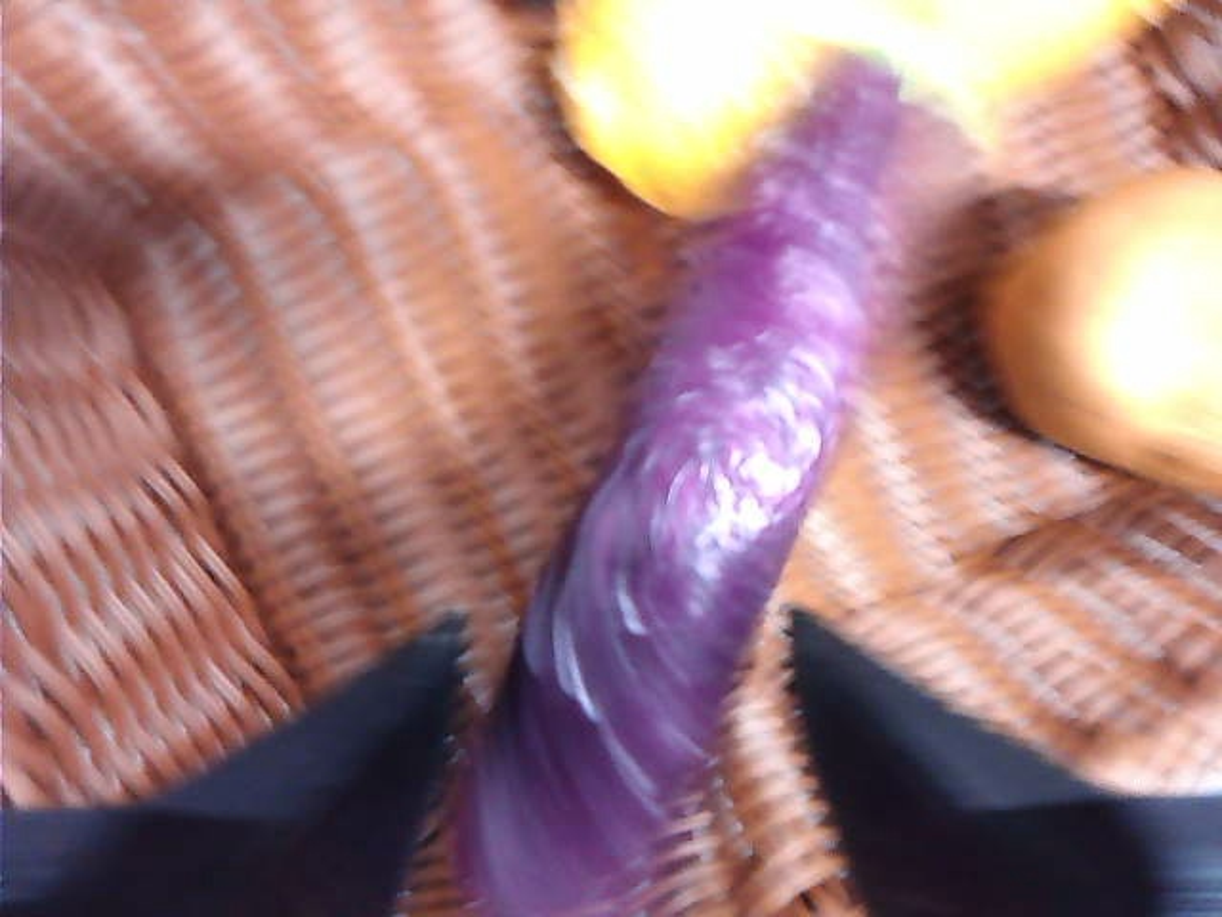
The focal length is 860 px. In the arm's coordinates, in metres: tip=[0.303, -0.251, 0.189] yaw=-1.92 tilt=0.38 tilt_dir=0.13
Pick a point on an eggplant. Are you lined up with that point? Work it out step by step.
Eggplant: pixel (697, 518)
Spot straight below the gripper: (625, 635)
Error right in the image ≈ 0.013 m
Error up in the image ≈ 0.020 m
Image right, in the arm's axes = (cos(yaw), sin(yaw)) = (cos(-1.92), sin(-1.92)) = (-0.342, -0.940)
Image up, in the arm's axes = (-sin(yaw), cos(yaw)) = (0.940, -0.342)
Move = error right × image right + error up × image up = 0.013 × (-0.342, -0.940) + 0.020 × (0.940, -0.342) = (0.014, -0.019) m
New position = tip + move = (0.303, -0.251) + (0.014, -0.019) = (0.317, -0.270) m
Length of the move = √(0.014² + (-0.019)²) = 0.024 m
Lined up (within 0.02 m)? 0.024 ≥ 0.02, so no
